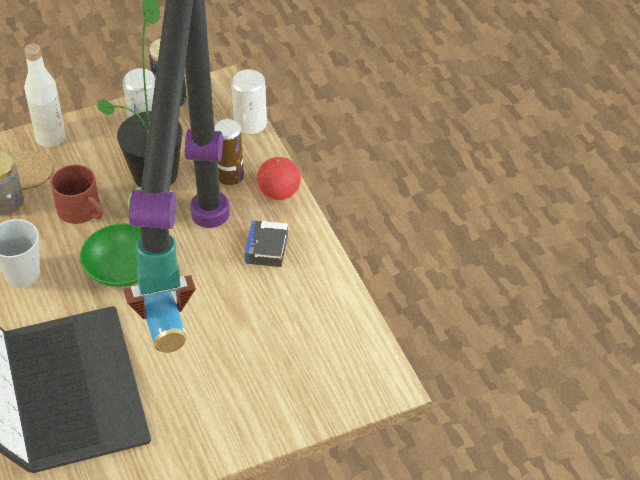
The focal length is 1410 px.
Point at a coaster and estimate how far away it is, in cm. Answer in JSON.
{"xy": [32, 168], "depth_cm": 276.7}
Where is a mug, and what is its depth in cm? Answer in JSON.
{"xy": [76, 194], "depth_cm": 272.0}
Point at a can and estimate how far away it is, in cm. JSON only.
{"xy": [249, 101], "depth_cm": 275.8}
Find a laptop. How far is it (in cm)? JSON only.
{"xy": [68, 392], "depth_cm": 240.2}
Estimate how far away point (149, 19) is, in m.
2.489
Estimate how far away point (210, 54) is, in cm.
437.8
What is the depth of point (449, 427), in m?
3.464
